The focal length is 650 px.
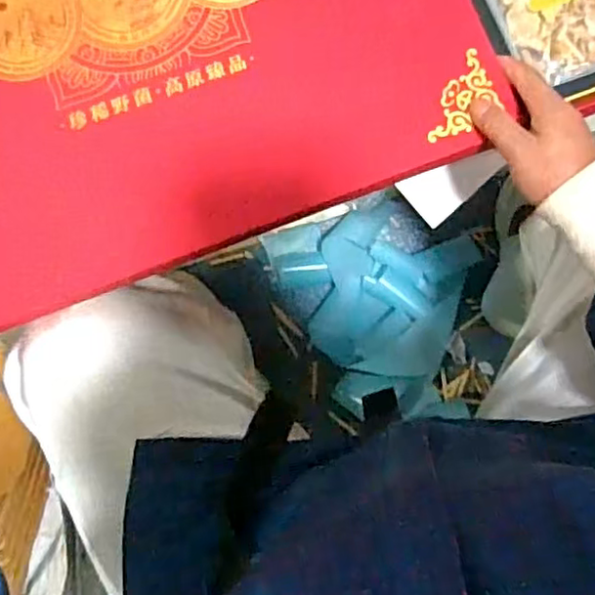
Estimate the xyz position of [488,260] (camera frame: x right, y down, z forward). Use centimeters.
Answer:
(28.1, -5.9, 92.3)

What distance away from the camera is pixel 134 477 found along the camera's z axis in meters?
0.494

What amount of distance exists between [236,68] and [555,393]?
0.354 m

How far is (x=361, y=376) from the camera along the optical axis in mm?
925

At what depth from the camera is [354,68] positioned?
460 millimetres

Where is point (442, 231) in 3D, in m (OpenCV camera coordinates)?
(0.213, -0.101, 0.916)

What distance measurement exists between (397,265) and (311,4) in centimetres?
50.5

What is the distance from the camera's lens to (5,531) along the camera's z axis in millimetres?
811

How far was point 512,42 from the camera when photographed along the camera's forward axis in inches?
20.02

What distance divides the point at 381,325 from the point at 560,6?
0.507 meters

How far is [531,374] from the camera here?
0.547 metres

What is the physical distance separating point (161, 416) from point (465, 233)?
0.572 m

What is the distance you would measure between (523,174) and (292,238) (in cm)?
56.1

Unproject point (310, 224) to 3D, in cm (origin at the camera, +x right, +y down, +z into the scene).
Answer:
(2.4, -11.3, 94.1)

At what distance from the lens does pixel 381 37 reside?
1.496ft

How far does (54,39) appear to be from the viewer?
48.0 cm

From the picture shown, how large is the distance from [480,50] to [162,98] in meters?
0.237

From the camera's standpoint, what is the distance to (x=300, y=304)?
949 millimetres
